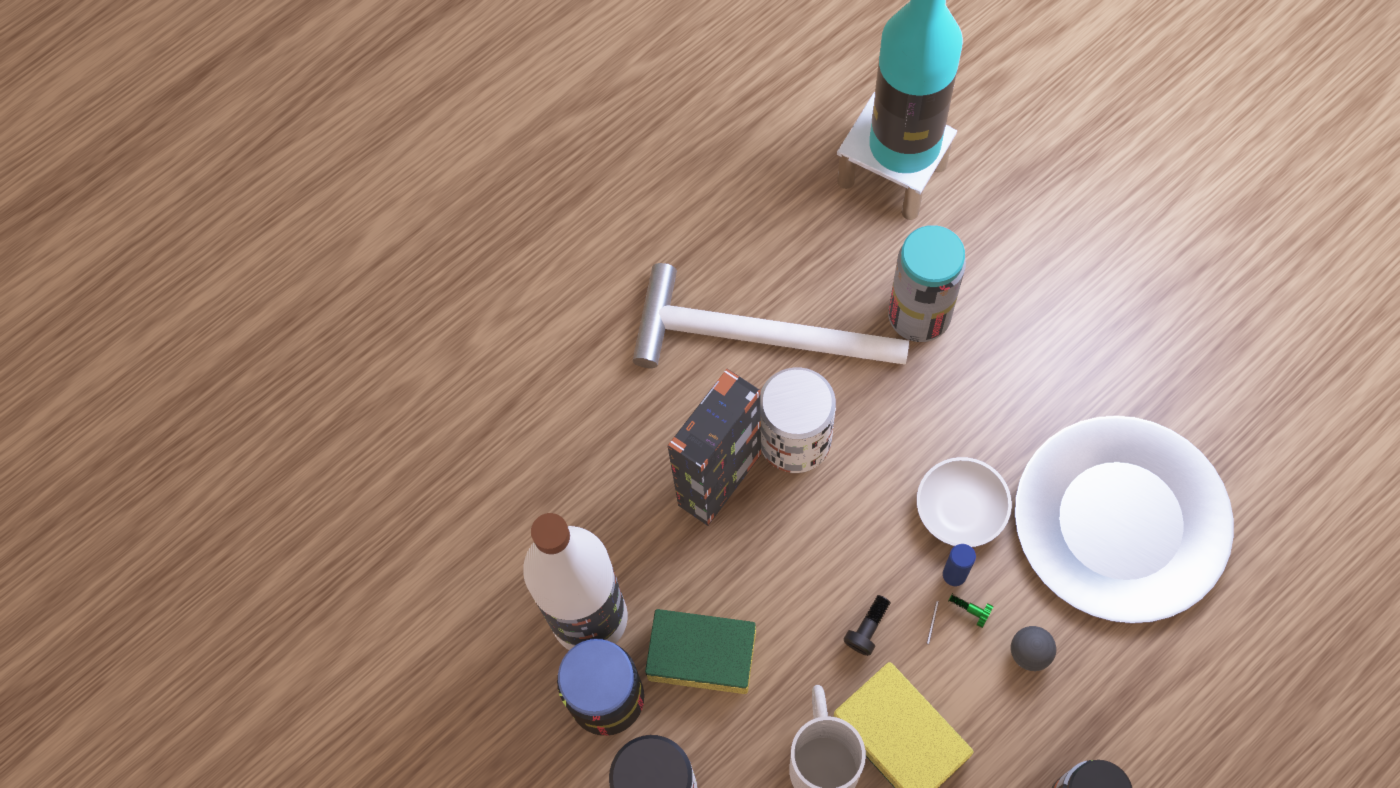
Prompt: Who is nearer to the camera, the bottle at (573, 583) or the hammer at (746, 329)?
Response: That's the bottle.

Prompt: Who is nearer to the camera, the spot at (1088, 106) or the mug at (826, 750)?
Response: That's the mug at (826, 750).

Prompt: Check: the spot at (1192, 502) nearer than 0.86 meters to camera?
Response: no

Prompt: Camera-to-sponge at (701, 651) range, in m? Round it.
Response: The sponge at (701, 651) sits about 1.5 meters away.

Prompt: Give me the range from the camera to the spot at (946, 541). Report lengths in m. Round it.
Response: That's 1.5 meters.

